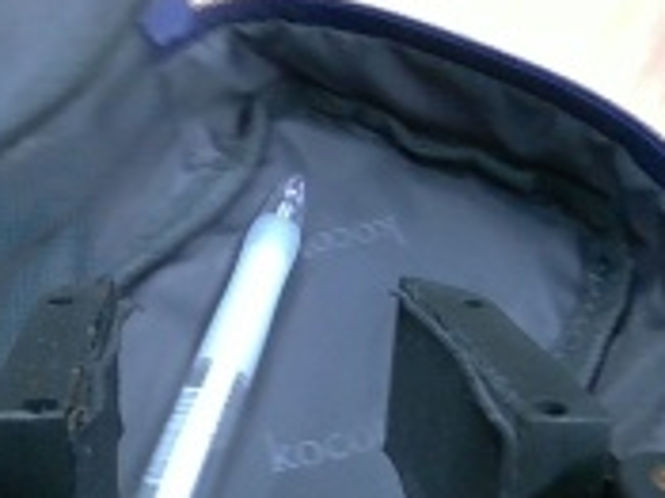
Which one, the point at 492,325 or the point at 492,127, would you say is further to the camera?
the point at 492,127

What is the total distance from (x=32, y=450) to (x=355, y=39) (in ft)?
0.46

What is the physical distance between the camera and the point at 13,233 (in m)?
0.15

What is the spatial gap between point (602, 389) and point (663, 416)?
0.02 meters

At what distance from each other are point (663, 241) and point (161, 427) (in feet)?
0.33

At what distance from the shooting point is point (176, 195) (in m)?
0.18

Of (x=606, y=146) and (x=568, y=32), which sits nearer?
(x=606, y=146)

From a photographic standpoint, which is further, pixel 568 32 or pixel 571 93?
pixel 568 32

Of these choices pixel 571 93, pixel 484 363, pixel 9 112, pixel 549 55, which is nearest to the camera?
pixel 484 363

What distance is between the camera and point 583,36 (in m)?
0.27

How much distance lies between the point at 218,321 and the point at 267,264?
0.02 metres

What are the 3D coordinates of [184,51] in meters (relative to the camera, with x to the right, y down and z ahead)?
(-0.033, -0.044, 0.182)

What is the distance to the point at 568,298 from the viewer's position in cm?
18.6

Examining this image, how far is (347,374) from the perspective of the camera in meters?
0.17

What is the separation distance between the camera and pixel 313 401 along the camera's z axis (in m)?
0.17

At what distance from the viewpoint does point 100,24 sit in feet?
0.53

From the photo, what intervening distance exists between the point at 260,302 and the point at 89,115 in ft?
0.17

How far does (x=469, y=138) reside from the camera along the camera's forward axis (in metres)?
0.20

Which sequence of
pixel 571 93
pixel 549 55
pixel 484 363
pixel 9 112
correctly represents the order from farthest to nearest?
pixel 549 55, pixel 571 93, pixel 9 112, pixel 484 363

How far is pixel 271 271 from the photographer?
18.1 centimetres

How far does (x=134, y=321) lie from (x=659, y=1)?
0.674 ft

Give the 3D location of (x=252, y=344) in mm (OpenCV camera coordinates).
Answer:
(-17, 20, 169)

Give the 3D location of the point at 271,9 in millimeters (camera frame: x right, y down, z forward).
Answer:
(-14, -53, 187)
